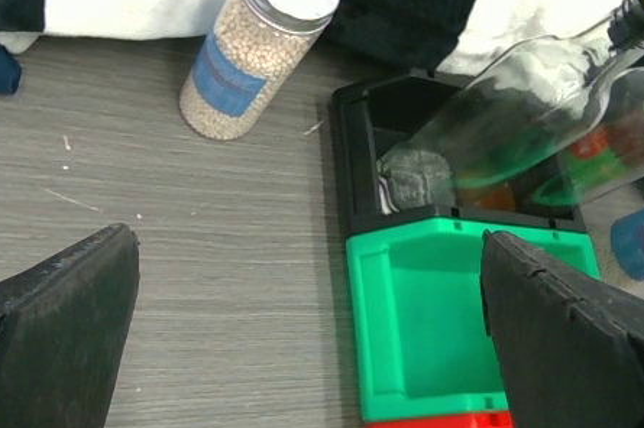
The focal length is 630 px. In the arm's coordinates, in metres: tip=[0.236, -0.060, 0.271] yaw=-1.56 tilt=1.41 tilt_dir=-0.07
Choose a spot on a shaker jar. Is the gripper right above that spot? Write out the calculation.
Shaker jar: at (281, 0)
Spot straight below the gripper: (113, 396)
Offset right in the image ≈ 0.033 m
Offset up in the image ≈ 0.185 m
Image right, in the arm's axes = (cos(yaw), sin(yaw)) = (cos(-1.56), sin(-1.56)) = (0.011, -1.000)
Image up, in the arm's axes = (-sin(yaw), cos(yaw)) = (1.000, 0.011)
Move = offset right × image right + offset up × image up = 0.033 × (0.011, -1.000) + 0.185 × (1.000, 0.011) = (0.185, -0.031) m
New position = tip + move = (0.236, -0.060) + (0.185, -0.031) = (0.421, -0.091) m
Distance to move = √(0.185² + (-0.031)²) = 0.188 m
Lined up (within 0.02 m)? 0.188 ≥ 0.02, so no
